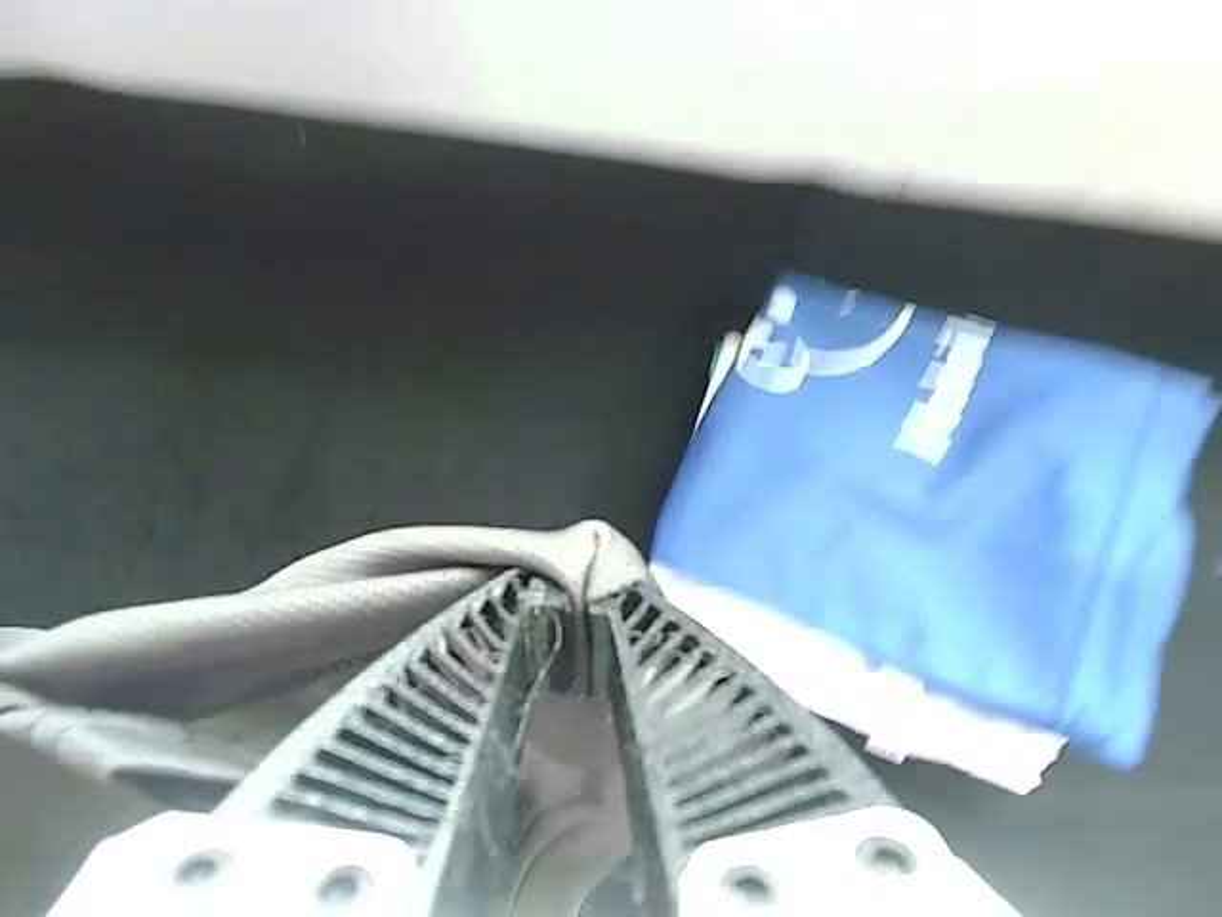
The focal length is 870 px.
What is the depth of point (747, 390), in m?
0.39
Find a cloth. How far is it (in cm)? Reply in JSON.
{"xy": [940, 491], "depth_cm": 36.2}
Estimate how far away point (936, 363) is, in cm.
39.0
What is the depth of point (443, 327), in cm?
44.9
